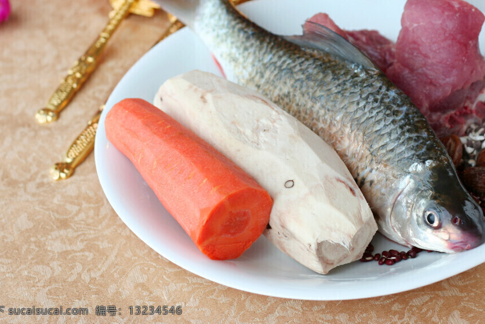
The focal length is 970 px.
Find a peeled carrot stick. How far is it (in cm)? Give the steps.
Pixel: (191, 178)
Opposite edges: (113, 105), (254, 240)
Span in the image = √((254 - 113)² + (240 - 105)²) = 195 px
Actual span ≈ 11.2 cm
Depth = focal length × actual span / span in the image = 970 × 11.2 / 195 = 55.7 cm
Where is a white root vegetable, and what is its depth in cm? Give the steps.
Pixel: (278, 167)
Opposite edges: (184, 75), (362, 251)
Span in the image = √((362 - 184)² + (251 - 75)²) = 250 px
Actual span ≈ 14.6 cm
Depth = focal length × actual span / span in the image = 970 × 14.6 / 250 = 56.6 cm
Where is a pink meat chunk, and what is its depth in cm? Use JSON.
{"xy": [436, 59], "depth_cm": 63.1}
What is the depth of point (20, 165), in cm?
68.5
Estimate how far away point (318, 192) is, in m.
0.55
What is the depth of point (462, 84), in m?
0.64
